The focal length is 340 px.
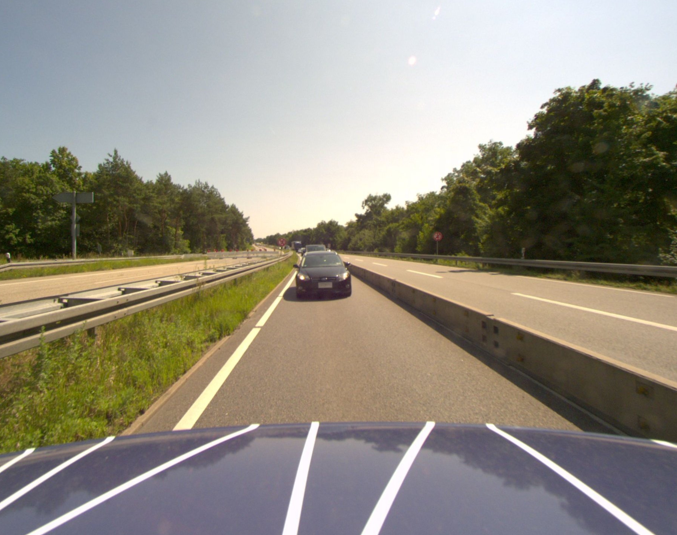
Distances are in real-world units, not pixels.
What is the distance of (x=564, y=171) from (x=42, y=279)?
30.4 meters

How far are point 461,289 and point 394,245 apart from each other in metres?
47.7

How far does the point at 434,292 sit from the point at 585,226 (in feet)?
39.2

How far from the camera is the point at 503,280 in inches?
635

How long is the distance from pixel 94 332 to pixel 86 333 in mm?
79

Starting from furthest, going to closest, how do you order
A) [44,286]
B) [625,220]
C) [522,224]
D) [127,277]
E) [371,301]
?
1. [522,224]
2. [625,220]
3. [127,277]
4. [44,286]
5. [371,301]

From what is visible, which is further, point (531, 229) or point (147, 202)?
point (147, 202)

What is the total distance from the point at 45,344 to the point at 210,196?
251 ft

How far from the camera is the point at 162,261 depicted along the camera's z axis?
105ft

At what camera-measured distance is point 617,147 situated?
58.8ft

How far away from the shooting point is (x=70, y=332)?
3435mm

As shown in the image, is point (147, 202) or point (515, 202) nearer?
point (515, 202)

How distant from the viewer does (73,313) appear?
4142 mm

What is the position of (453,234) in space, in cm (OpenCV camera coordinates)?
(1340, -396, 4115)

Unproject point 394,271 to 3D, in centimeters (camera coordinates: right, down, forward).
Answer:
(367, 23, 2328)

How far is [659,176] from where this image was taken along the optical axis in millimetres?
19668

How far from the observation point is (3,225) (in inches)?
1543

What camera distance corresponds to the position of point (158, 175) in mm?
56730

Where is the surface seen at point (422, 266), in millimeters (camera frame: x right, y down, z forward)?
(6553, -105, 27553)

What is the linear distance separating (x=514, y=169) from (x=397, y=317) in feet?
63.2

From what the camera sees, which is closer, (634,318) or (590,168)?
(634,318)

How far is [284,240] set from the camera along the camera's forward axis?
30593 millimetres

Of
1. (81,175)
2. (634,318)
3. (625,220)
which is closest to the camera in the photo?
(634,318)
